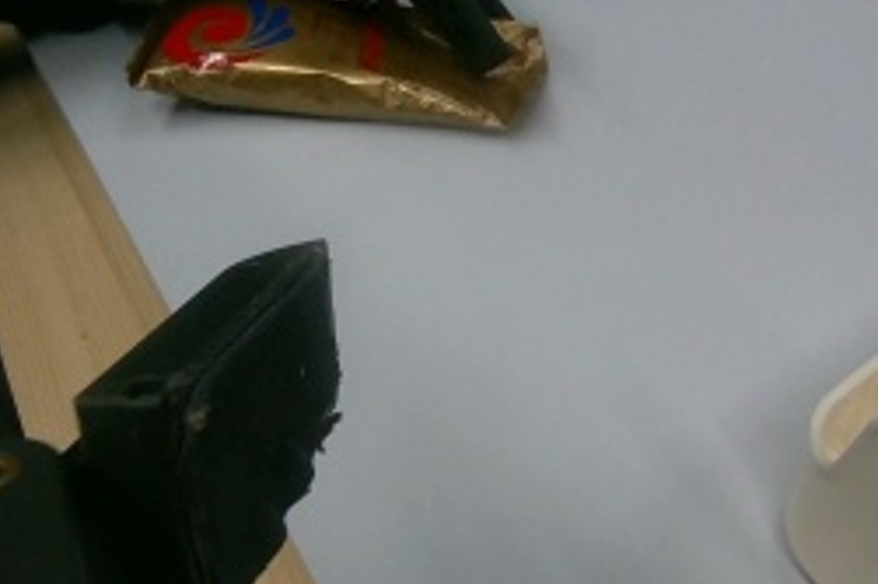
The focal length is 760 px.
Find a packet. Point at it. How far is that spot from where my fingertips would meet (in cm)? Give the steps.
Where the fingertips would meet: pixel (614, 309), depth ≈ 11.2 cm
Packet: pixel (260, 50), depth ≈ 35.7 cm
Ahead = object depth − fingertip depth = 35.7 − 11.2 = 24.5 cm
Right of the fingertips ≈ -14.7 cm
Down from the fingertips ≈ -10.4 cm
Total distance = √(ahead² + right² + down²) = √(24.5² + (-14.7)² + (-10.4)²) = 30.4 cm
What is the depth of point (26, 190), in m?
0.335
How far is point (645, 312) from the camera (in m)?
0.298
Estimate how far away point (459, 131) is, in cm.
37.3
